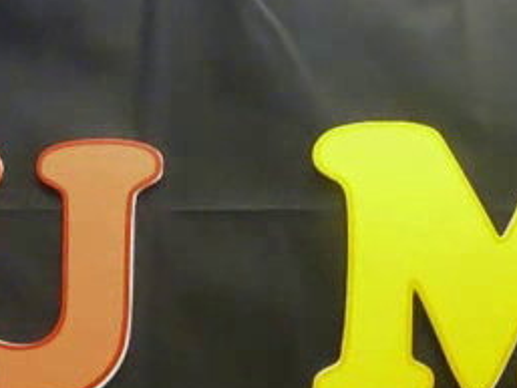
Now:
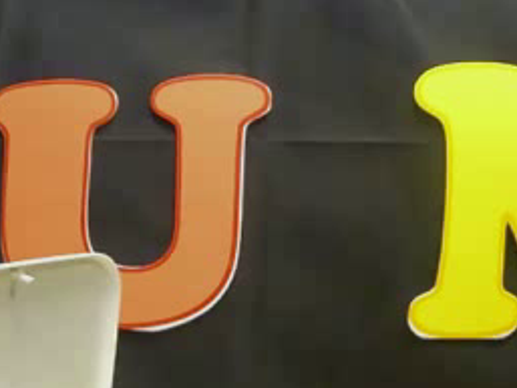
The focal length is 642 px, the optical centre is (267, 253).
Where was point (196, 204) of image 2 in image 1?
[84, 276]
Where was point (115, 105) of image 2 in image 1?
[0, 172]
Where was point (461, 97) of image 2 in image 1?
[362, 159]
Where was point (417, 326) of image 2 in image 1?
out of view
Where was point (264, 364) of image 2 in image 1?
out of view
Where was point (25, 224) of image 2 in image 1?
out of view
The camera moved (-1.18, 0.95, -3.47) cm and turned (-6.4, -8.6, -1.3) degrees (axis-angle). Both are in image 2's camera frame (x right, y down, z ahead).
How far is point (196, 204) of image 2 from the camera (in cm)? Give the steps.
Same point in image 1: (84, 276)
Lens distortion: too large to triangulate
Depth ≈ 62.5 cm
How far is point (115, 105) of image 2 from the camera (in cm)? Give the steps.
Same point in image 1: (0, 172)
Lens distortion: too large to triangulate
Depth ≈ 63.1 cm
